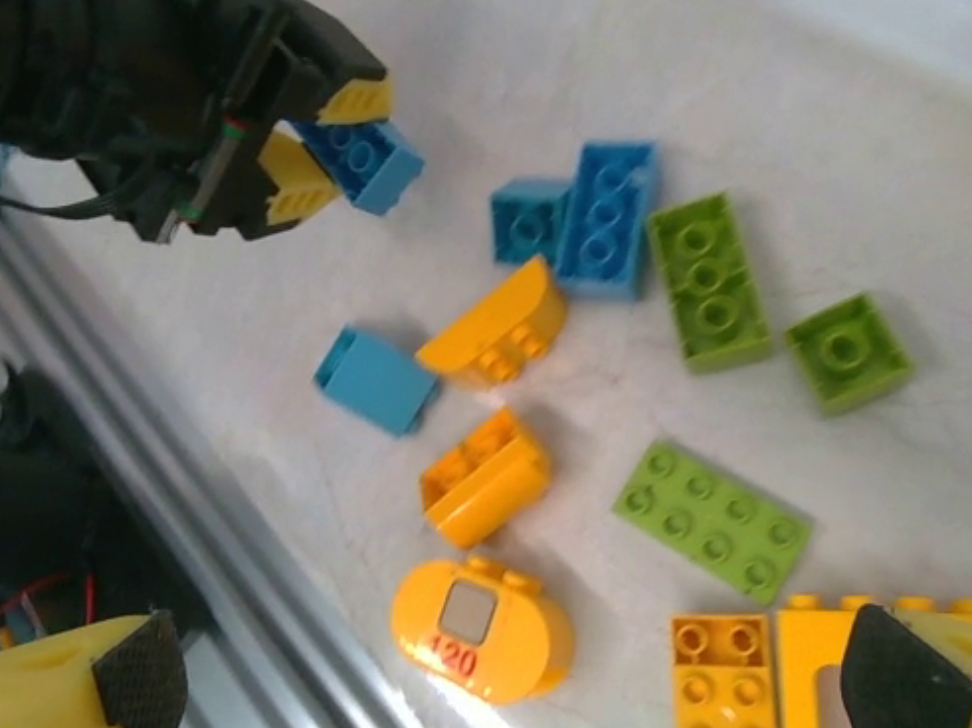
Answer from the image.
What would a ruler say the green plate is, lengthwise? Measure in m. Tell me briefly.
Looks like 0.063 m.

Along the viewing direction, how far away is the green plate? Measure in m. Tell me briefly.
Around 0.275 m.

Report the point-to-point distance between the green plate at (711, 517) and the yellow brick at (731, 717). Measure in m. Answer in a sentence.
That's roughly 0.065 m.

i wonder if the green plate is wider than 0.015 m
Yes

